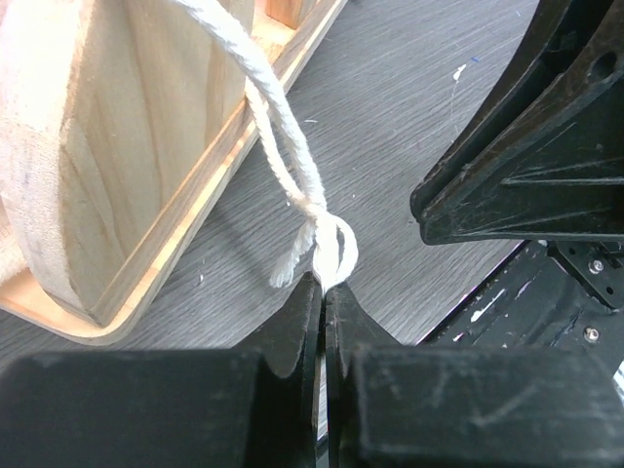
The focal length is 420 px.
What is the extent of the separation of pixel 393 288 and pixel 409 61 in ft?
0.729

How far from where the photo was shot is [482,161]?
14.8 centimetres

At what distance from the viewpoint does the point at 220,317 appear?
253mm

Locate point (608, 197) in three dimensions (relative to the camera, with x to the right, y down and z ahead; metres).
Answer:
(0.110, -0.014, 0.151)

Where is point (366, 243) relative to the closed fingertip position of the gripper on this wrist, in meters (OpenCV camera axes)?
(0.035, -0.012, 0.146)

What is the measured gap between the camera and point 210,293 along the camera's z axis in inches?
10.12

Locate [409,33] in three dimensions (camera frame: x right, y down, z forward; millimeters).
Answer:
(95, -194, 403)

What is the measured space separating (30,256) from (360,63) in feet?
1.071

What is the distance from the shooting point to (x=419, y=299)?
286 mm

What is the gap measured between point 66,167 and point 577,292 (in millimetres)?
348

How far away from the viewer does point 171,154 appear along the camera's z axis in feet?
0.414

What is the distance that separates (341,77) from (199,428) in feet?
1.180

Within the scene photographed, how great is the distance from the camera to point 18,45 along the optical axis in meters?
0.071

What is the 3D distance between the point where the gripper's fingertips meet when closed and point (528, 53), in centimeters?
11.6

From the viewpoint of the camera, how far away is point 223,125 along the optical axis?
16.1cm

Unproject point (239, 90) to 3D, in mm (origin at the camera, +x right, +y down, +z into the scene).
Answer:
(-27, -53, 157)

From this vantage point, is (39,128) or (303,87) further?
(303,87)

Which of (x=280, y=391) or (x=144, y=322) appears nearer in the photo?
(x=280, y=391)

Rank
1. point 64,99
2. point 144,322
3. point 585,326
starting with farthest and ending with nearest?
point 585,326
point 144,322
point 64,99

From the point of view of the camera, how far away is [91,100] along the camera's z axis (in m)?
0.078

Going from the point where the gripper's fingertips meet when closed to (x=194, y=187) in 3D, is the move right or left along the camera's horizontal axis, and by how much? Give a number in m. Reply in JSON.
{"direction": "left", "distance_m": 0.048}

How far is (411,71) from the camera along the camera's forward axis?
38.1cm

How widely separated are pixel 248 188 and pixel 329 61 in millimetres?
147

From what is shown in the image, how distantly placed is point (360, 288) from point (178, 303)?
11.4cm

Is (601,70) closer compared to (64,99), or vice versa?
(64,99)

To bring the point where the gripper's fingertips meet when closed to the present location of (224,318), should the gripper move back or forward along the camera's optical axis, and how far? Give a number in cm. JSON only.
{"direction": "forward", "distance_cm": 10.4}

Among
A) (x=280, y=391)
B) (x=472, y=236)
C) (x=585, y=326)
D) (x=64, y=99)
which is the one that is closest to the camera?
(x=280, y=391)
